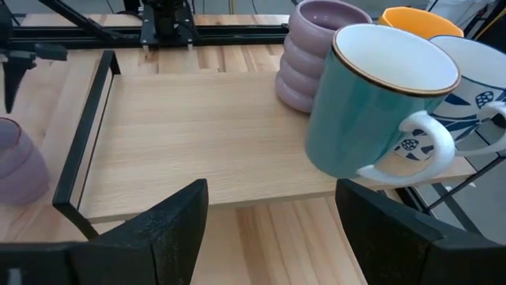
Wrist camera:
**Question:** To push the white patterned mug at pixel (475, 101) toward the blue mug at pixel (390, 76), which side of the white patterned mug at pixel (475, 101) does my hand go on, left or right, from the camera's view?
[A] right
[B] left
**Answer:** [A]

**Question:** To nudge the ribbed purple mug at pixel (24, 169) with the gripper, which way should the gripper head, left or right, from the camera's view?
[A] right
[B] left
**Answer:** [B]

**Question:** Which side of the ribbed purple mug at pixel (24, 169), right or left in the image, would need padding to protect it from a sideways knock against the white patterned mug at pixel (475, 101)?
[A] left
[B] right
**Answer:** [B]

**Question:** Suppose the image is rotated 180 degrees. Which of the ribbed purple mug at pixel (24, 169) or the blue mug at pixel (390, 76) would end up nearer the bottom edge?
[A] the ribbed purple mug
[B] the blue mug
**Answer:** [B]

